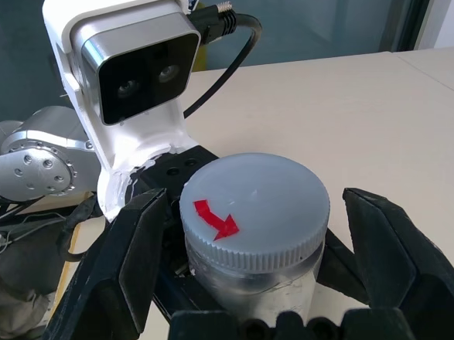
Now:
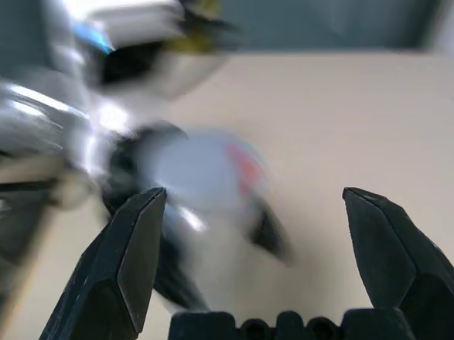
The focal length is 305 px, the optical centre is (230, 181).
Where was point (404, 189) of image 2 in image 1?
[423, 191]
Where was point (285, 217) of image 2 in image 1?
hidden
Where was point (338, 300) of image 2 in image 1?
hidden
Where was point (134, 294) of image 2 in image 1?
on the gripper
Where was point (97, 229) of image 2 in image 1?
hidden
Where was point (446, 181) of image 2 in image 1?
out of view
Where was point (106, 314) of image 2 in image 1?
on the gripper
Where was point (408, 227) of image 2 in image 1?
on the gripper
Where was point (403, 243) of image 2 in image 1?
on the gripper
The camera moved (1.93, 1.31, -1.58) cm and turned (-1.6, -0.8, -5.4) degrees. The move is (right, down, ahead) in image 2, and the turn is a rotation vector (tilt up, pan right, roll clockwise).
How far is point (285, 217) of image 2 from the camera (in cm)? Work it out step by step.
Same point in image 1: hidden, so can't triangulate
Depth by eye ≈ 33.0 cm
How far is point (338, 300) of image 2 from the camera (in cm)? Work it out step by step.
Same point in image 1: hidden, so can't triangulate
Depth by eye ≈ 25.8 cm
